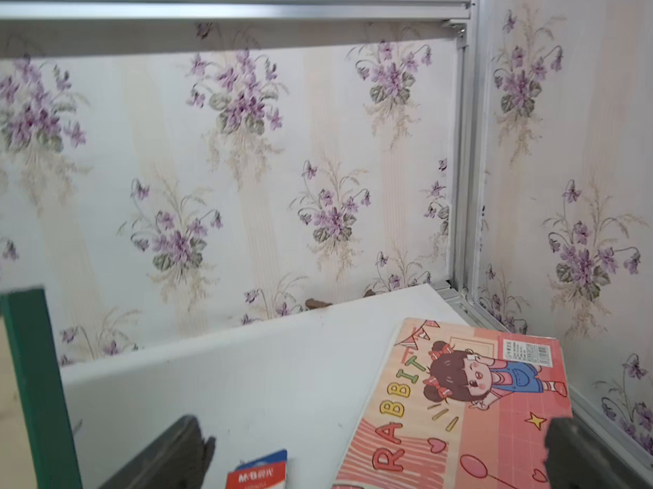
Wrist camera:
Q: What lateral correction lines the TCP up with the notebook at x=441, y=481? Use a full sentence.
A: Lining my fingers up with the notebook at x=441, y=481 takes a sideways move of 5.7 centimetres to the right.
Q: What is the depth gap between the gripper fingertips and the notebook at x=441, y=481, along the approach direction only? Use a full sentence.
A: Along the tool axis, the notebook at x=441, y=481 sits beyond the tool tip by 11.1 centimetres.
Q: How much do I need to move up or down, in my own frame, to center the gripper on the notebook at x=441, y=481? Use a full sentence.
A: In the end effector frame, the vertical misalignment between the approach axis and the notebook at x=441, y=481 is 20.9 centimetres down.
